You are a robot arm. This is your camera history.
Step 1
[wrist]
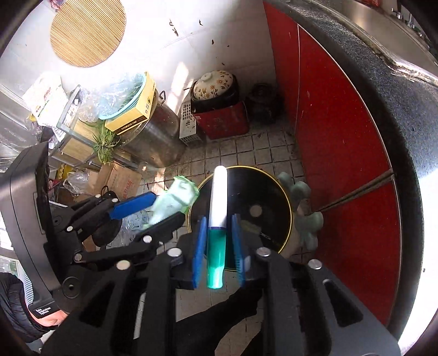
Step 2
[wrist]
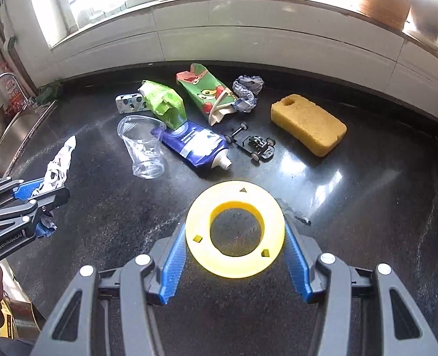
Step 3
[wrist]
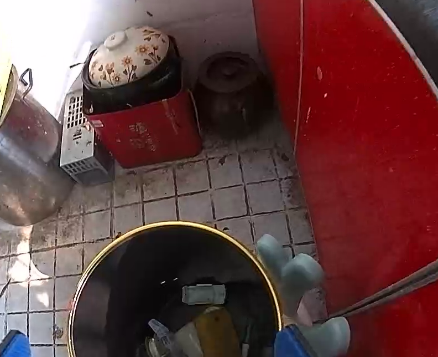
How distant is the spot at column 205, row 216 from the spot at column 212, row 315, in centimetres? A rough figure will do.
Roughly 42 cm.

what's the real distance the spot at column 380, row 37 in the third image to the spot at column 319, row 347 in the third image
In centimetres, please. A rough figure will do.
Approximately 34 cm.

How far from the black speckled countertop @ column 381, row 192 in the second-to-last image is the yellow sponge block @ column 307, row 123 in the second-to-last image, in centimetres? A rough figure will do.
About 14 cm apart.

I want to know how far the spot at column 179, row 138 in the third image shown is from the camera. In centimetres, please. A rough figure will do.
That's 94 cm.

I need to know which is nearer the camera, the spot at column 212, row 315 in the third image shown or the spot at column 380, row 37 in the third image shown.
The spot at column 380, row 37 in the third image shown, it seems.

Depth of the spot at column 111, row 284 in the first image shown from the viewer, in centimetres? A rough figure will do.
I'd say 5 cm.

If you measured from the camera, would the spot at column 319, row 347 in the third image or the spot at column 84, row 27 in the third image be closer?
The spot at column 319, row 347 in the third image is the nearer one.

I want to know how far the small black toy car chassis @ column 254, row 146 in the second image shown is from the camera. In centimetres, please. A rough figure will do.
Its depth is about 26 cm.

